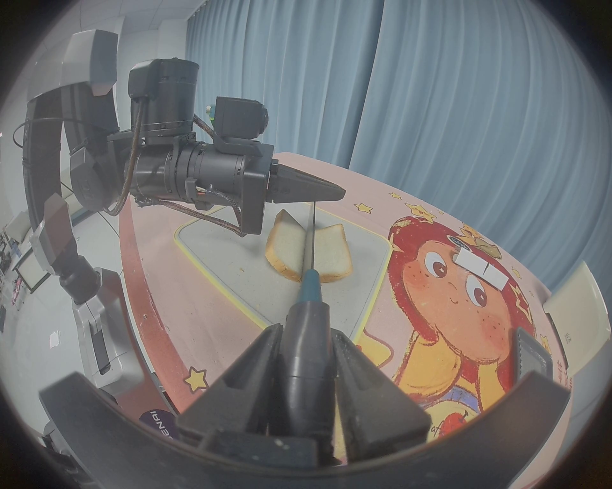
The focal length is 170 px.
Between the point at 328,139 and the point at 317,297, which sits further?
the point at 328,139

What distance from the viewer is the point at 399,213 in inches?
12.44

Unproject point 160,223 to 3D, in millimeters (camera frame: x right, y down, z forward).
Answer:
(-228, -33, 207)

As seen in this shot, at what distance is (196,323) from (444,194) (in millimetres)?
1067

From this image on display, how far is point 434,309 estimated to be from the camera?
0.498 feet

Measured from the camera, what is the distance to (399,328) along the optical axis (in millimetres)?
136

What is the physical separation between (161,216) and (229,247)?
163 mm

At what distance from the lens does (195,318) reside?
0.396 feet

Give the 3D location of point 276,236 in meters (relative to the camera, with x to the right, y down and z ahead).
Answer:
(-0.030, -0.008, 0.165)

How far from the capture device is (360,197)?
1.132 ft

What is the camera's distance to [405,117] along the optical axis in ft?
2.055

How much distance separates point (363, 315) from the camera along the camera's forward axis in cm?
14.1

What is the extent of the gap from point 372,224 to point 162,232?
329 mm

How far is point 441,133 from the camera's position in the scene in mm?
559

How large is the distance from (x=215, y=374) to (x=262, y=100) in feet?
5.342

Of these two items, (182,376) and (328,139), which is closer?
(182,376)

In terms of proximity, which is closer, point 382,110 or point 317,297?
point 317,297

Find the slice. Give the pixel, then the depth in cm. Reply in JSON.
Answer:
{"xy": [287, 247], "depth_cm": 16.8}
